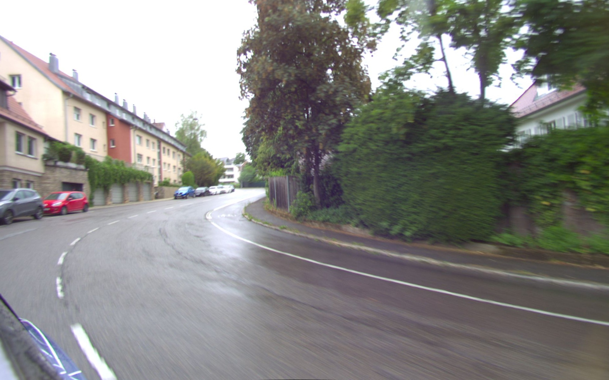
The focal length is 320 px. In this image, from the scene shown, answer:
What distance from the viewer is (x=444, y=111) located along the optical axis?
8246mm

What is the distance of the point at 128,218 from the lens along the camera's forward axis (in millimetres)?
18387

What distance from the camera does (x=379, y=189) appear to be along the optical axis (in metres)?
9.52

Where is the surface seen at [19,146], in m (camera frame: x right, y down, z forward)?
(-18.89, -2.80, 21.33)

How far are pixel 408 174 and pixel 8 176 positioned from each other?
23.9 metres

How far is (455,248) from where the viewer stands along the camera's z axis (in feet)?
26.7

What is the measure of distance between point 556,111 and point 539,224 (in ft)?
39.4

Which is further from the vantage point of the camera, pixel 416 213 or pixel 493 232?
pixel 416 213

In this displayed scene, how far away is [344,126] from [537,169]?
5623 mm

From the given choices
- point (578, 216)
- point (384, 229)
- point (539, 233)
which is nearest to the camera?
point (578, 216)

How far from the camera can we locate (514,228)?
8.24m

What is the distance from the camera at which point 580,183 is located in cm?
720

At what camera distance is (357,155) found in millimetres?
10011

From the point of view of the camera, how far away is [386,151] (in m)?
9.19

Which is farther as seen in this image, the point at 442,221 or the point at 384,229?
the point at 384,229

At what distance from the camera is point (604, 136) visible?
666cm

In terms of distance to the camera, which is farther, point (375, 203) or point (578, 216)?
point (375, 203)

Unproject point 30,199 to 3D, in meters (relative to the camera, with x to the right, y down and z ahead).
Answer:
(-14.30, 0.55, 16.82)

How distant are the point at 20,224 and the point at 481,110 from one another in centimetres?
2060

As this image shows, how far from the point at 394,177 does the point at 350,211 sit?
2.29 metres

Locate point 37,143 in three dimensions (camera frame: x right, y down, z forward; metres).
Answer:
(-18.94, -3.20, 22.86)

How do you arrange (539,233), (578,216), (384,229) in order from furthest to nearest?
(384,229) → (539,233) → (578,216)

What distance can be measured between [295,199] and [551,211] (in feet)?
32.9
